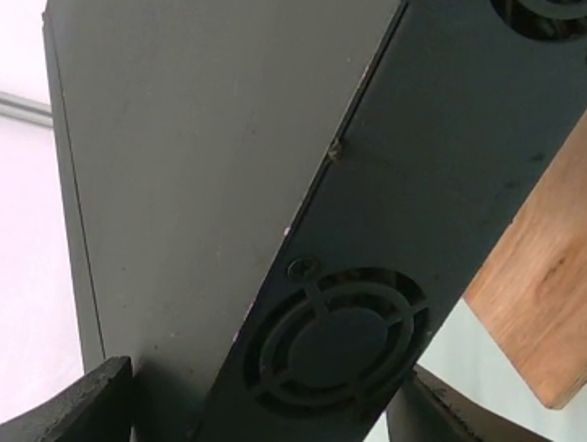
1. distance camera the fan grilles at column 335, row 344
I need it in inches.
around 4.7 in
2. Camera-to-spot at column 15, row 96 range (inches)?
around 39.4 in
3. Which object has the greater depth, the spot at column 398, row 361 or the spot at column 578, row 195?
the spot at column 578, row 195
